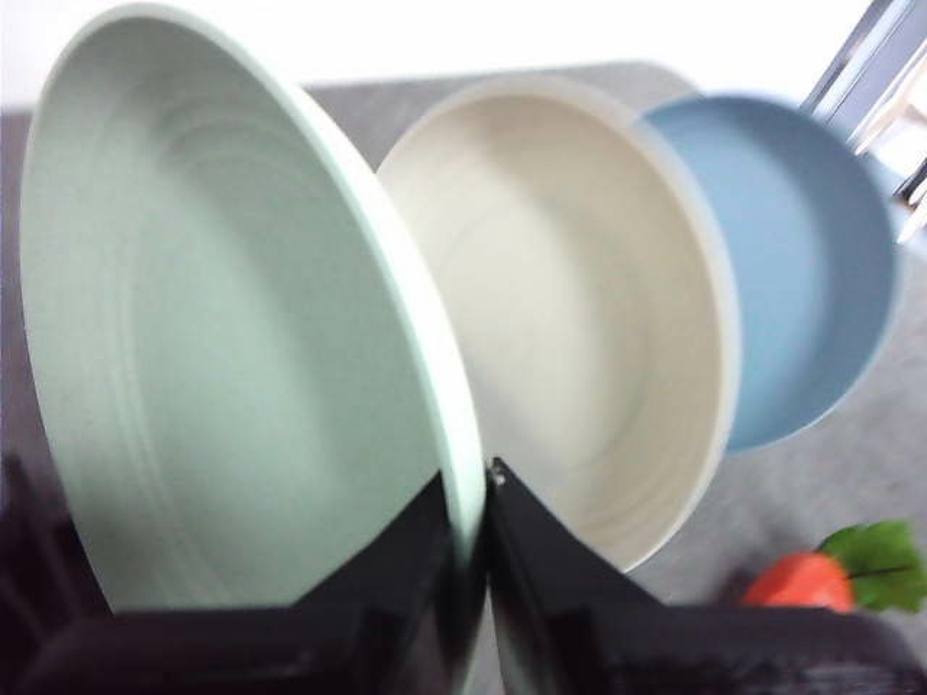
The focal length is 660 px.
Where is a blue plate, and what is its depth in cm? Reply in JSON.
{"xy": [800, 209], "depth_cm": 35.9}
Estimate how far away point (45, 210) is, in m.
0.193
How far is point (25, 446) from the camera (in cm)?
31.1
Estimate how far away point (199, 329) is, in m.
0.194
